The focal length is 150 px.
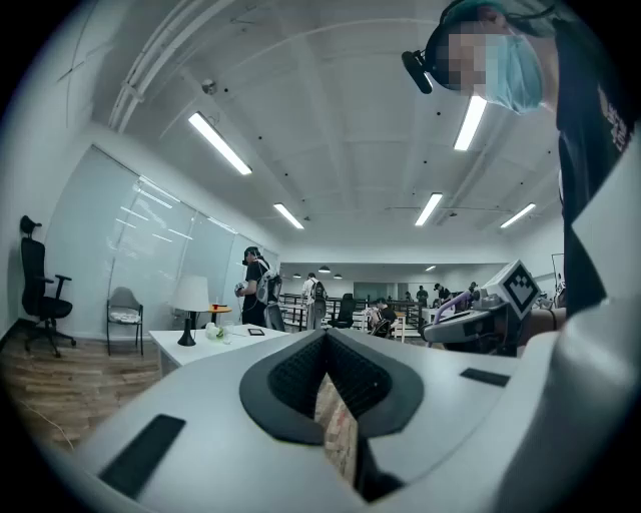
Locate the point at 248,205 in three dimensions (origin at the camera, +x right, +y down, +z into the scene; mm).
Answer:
(-1964, -1332, 3744)

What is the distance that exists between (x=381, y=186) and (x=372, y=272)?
3.20 meters

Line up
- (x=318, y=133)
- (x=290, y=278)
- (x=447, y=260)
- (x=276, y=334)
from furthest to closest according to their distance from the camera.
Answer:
(x=290, y=278) → (x=447, y=260) → (x=318, y=133) → (x=276, y=334)

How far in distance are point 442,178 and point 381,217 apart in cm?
223.8

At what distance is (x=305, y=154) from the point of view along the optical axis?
9.070 ft

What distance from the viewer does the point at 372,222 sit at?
4892 mm

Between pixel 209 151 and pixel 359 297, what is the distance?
240.24 inches

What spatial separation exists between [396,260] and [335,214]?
8.004 feet

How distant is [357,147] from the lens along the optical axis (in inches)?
98.56

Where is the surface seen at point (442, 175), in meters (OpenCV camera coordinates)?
(2.696, -1.779, 2.621)

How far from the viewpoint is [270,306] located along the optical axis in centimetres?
163.7

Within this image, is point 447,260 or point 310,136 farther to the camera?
point 447,260

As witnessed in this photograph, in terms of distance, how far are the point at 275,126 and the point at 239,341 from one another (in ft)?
10.29

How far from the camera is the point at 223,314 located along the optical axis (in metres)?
2.90

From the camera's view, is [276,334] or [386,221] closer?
[276,334]

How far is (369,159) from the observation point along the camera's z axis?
2744mm

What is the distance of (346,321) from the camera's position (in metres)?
3.56

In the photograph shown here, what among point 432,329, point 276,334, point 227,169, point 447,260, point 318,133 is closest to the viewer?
point 432,329

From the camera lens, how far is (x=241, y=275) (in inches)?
138.70

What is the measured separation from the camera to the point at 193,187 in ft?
7.30

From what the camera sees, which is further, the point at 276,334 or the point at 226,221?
the point at 226,221

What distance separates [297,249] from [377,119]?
4.26m

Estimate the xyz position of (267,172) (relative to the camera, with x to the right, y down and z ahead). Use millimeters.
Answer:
(-1191, -1828, 3005)
